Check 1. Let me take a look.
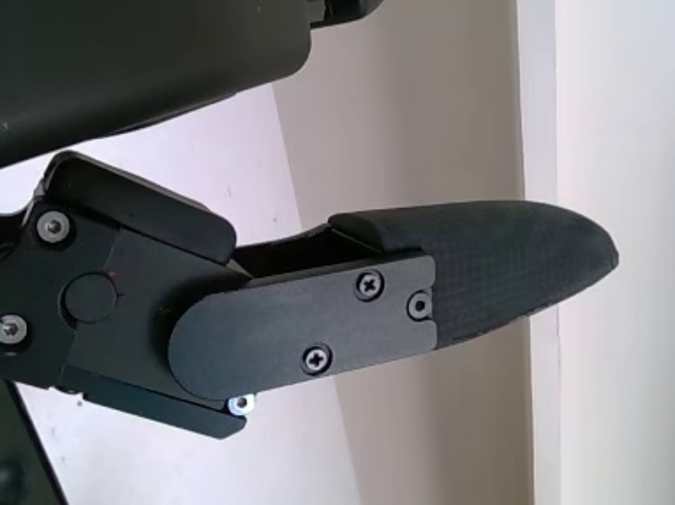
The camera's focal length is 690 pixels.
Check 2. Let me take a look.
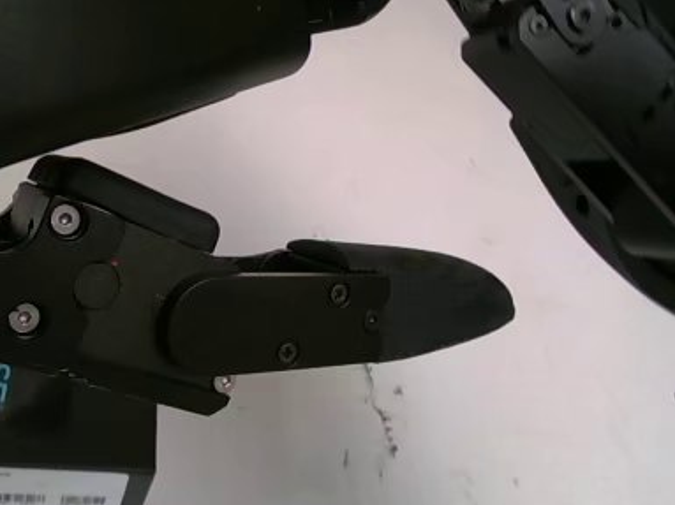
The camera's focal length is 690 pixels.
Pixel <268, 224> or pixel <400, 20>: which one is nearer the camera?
pixel <268, 224>
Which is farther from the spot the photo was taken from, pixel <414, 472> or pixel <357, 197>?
pixel <357, 197>
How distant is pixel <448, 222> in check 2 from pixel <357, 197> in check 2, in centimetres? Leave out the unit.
5.6
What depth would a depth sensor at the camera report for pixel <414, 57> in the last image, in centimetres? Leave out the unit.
53.7
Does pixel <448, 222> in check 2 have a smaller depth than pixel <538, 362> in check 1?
yes
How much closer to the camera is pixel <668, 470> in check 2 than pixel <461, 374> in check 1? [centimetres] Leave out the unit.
47.6
